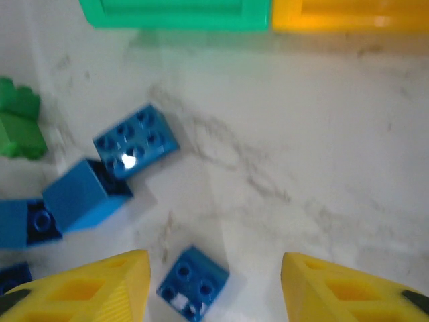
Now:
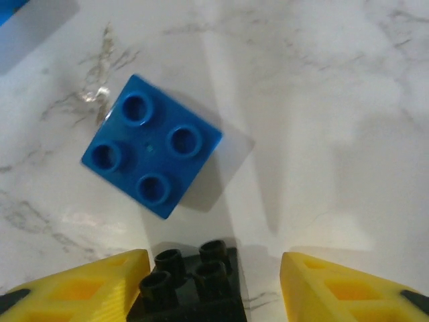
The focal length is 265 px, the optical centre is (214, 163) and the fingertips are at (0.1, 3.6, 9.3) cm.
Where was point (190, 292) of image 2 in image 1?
out of view
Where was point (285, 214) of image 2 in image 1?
out of view
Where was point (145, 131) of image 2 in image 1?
[187, 283]
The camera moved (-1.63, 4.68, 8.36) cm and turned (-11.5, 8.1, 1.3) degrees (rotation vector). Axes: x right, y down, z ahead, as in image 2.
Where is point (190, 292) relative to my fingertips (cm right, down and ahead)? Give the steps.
In image 1: out of view, so can't triangulate
Depth by eye ≈ 8.3 cm
Right of the camera = (x - centre x) * depth / focal length = (190 - 214) * 8.3 / 265 = -0.8 cm
Down from the camera = (y - centre y) * depth / focal length = (292 - 163) * 8.3 / 265 = 4.0 cm
From the fingertips = (right, down, depth) - fingertips = (-0.8, 4.0, 8.3) - (0.1, 3.6, 9.3) = (-0.9, 0.4, -1.0) cm
Between the fingers? yes
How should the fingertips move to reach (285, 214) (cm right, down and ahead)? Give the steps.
In image 1: out of view, so can't triangulate
Depth by eye ≈ 9.5 cm
Right of the camera = (x - centre x) * depth / focal length = (285 - 214) * 9.5 / 265 = 2.5 cm
Down from the camera = (y - centre y) * depth / focal length = (214 - 163) * 9.5 / 265 = 1.8 cm
From the fingertips = (right, down, depth) - fingertips = (2.5, 1.8, 9.5) - (0.1, 3.6, 9.3) = (2.4, -1.8, 0.2) cm
Between the fingers? maybe
